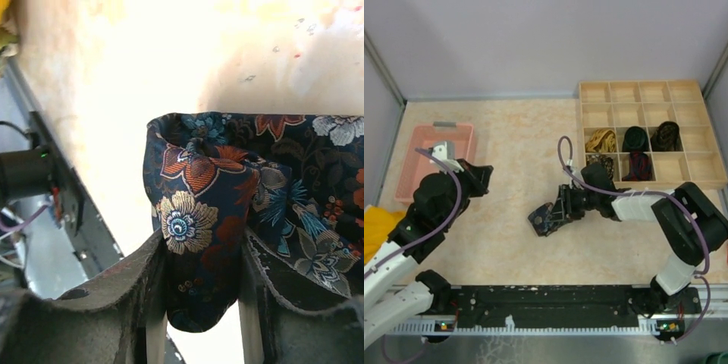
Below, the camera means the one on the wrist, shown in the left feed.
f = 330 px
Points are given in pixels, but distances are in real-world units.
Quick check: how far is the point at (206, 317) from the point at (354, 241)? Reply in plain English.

Going straight from the point at (206, 317) to the point at (354, 241) covers 61 millimeters.

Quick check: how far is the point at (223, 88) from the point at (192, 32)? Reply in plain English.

Going straight from the point at (223, 88) to the point at (192, 32) covers 41 millimeters.

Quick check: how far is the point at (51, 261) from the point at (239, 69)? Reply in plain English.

Going straight from the point at (51, 261) to the point at (239, 69) covers 547 millimeters.

